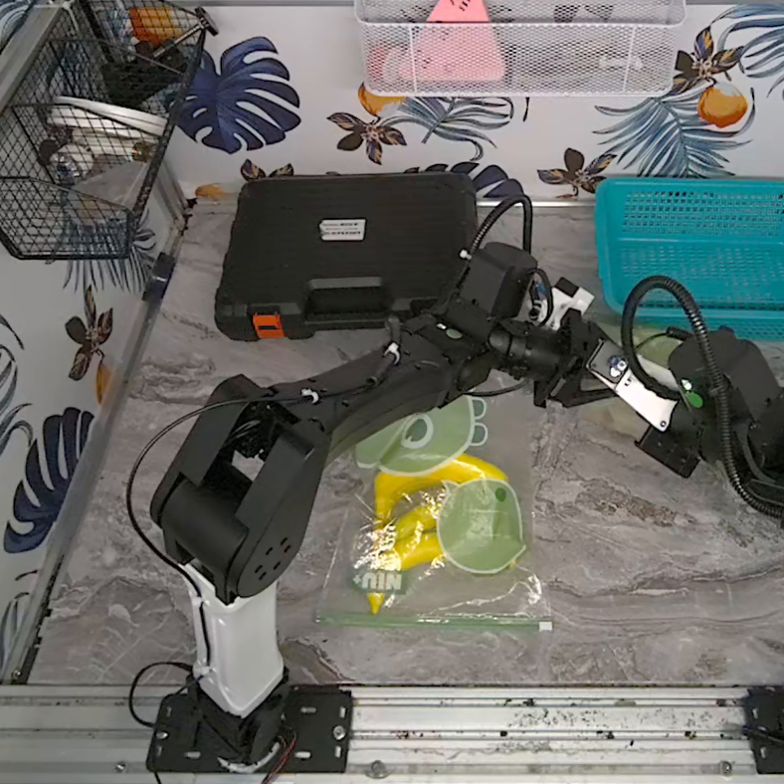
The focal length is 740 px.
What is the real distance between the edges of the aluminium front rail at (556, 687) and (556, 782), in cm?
8.4
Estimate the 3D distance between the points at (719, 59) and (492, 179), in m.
0.402
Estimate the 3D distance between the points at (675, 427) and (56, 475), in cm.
78.4
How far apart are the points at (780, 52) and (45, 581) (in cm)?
118.6
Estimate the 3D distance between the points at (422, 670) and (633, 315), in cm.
47.8
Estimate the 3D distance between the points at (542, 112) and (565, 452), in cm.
51.3
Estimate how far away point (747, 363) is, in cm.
55.1
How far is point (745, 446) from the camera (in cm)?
55.3
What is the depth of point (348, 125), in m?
1.173
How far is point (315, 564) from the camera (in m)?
0.872
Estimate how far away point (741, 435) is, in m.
0.551
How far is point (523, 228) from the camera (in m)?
0.821
